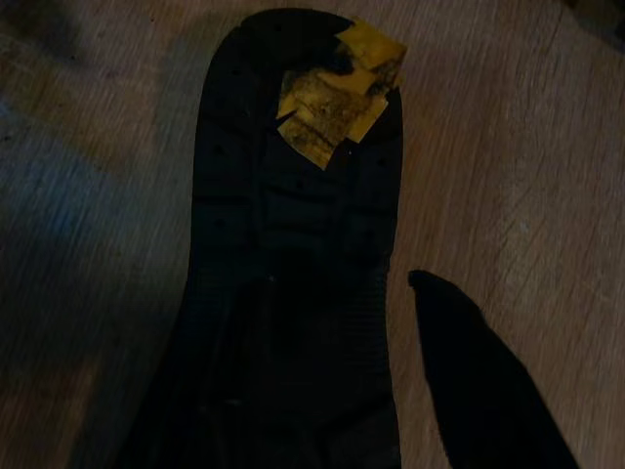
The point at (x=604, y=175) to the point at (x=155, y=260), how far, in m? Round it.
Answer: About 0.21 metres
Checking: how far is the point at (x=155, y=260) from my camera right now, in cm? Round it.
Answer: About 14 centimetres
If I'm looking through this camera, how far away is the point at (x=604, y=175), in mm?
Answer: About 196 millimetres
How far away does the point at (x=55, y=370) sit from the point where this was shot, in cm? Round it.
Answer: About 13 centimetres
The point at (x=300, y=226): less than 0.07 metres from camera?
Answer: No
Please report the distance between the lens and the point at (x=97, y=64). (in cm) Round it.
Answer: About 15 centimetres
